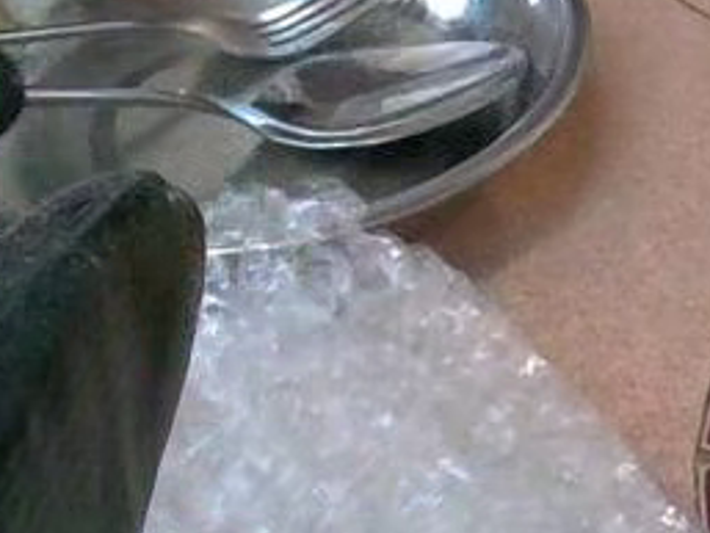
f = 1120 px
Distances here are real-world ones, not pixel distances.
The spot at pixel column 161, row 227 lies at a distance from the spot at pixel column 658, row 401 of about 0.135 m.
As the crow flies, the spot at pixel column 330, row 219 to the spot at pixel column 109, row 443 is 0.094 m.
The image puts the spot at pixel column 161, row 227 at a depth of 0.096 m.
